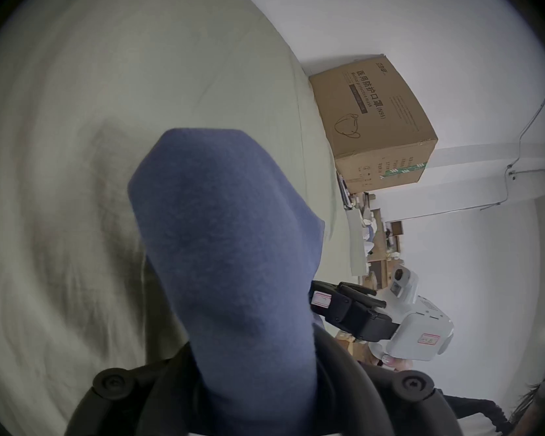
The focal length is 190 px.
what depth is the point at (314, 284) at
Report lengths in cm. The depth is 20cm.
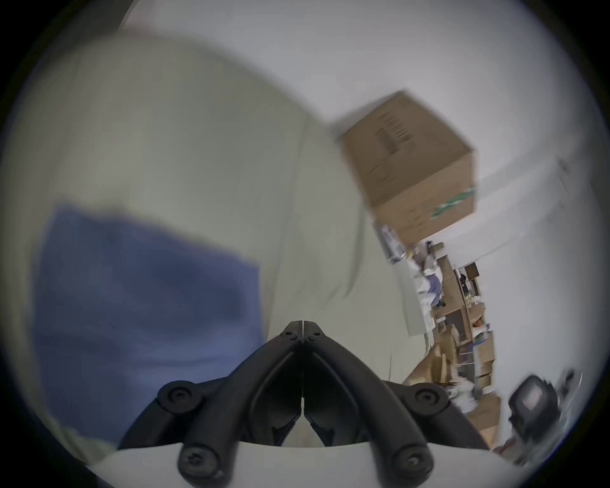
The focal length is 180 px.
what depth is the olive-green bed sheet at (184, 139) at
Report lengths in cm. The depth is 18cm.
